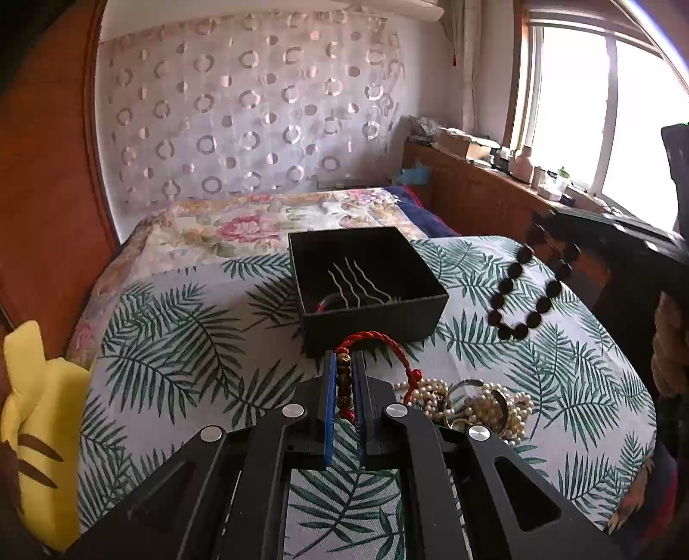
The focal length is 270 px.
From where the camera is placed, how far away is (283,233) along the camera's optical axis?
3.250 feet

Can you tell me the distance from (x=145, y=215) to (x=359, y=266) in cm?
211.5

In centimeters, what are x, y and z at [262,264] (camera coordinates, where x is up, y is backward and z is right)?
(3.7, -33.0, -10.5)

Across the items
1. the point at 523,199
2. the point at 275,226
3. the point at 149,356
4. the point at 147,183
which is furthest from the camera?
the point at 147,183

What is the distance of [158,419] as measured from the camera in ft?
0.530

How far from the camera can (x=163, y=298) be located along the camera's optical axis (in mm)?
269

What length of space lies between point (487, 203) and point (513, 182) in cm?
23.1

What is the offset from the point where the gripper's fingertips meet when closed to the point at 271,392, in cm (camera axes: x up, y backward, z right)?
(-4.5, -6.9, -5.9)

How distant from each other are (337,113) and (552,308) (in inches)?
77.68

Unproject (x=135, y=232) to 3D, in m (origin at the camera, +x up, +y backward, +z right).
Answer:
(0.285, -0.930, -0.977)

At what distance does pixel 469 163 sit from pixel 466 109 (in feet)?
2.116

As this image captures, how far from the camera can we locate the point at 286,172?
1.858m

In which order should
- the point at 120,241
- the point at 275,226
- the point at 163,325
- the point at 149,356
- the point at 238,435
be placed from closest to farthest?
the point at 238,435
the point at 149,356
the point at 163,325
the point at 275,226
the point at 120,241

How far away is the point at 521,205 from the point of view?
1.156 meters

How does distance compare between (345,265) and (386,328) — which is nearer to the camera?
(386,328)

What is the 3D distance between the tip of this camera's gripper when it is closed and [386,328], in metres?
0.099

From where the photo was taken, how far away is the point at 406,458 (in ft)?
0.199

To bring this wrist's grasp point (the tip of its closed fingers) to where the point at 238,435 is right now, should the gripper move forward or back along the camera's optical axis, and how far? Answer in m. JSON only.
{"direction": "back", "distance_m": 0.063}

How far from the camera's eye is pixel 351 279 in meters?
0.295

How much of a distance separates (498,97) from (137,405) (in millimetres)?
2388

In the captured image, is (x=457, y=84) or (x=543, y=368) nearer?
(x=543, y=368)

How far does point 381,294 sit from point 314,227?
2.708 ft

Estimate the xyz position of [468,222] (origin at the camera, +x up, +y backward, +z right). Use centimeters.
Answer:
(46.8, -157.4, 82.2)

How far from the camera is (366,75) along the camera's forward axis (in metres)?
1.506

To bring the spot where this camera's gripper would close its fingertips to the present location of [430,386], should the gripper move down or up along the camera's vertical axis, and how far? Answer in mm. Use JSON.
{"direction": "down", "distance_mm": 44}

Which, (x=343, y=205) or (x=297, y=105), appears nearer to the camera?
(x=343, y=205)

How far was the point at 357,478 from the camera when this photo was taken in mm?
151
